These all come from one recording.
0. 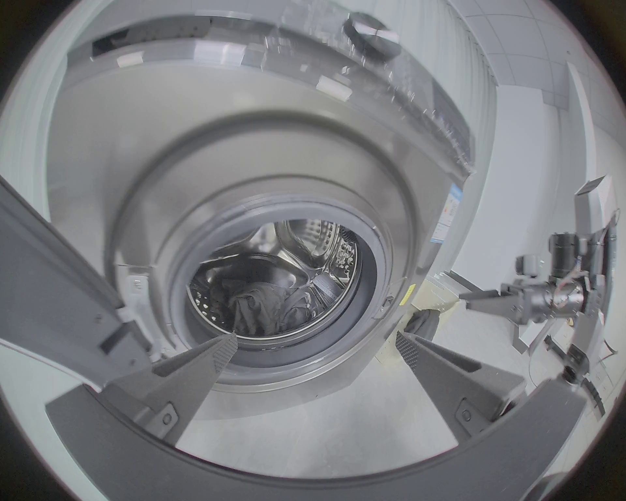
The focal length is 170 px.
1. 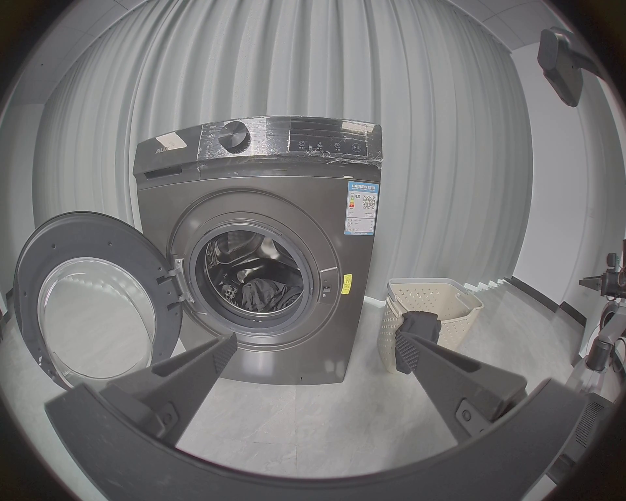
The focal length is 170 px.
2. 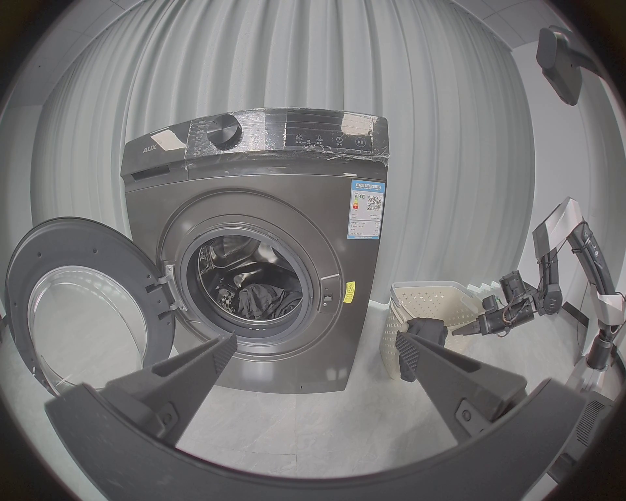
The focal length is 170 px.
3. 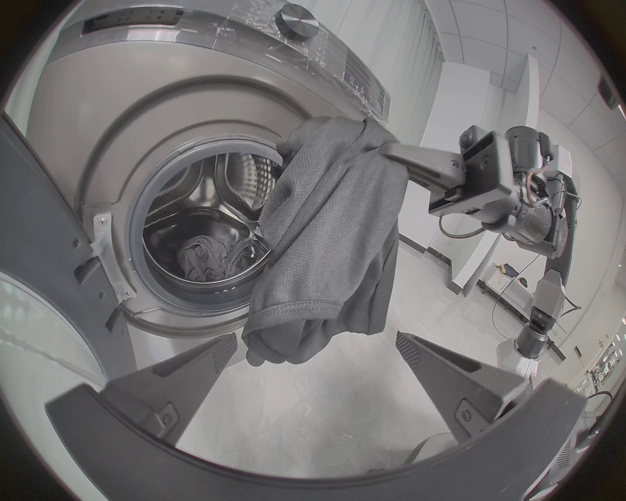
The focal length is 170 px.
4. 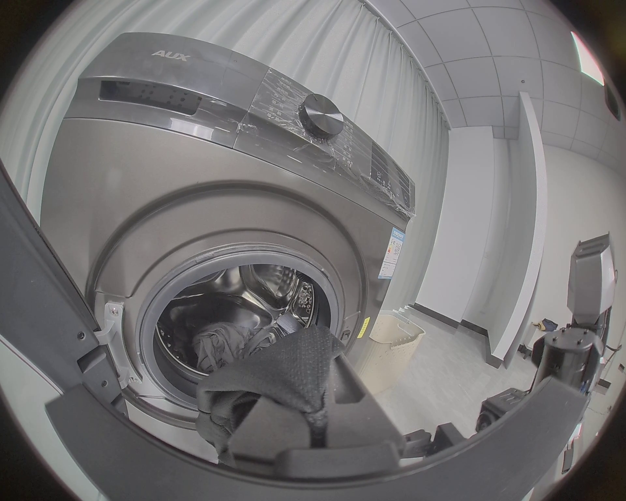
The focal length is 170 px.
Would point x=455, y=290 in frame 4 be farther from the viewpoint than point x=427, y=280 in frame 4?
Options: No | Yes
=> No
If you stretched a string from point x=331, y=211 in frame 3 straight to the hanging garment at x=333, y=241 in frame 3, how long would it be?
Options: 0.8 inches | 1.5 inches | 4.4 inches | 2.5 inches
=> 0.8 inches
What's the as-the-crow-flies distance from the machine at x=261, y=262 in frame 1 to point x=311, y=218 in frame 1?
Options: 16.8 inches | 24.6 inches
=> 16.8 inches
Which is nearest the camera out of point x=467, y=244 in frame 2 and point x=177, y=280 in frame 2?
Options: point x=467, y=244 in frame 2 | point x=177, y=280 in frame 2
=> point x=177, y=280 in frame 2
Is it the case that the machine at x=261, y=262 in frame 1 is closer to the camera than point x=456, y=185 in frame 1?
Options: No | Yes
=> Yes
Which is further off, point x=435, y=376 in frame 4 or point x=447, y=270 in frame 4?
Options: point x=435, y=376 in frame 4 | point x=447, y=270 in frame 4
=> point x=447, y=270 in frame 4
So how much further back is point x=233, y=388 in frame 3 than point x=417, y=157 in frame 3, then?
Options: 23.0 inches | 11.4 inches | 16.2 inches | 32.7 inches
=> 11.4 inches
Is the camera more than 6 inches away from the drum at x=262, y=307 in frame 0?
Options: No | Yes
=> Yes
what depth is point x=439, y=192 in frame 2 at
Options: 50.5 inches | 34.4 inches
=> 34.4 inches
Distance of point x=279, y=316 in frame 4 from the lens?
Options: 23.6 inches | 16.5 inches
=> 23.6 inches
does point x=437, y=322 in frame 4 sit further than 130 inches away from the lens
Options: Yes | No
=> No
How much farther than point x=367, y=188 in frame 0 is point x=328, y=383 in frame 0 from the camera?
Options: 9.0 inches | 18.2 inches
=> 9.0 inches
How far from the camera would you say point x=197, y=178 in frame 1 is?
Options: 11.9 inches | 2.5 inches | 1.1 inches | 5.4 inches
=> 11.9 inches
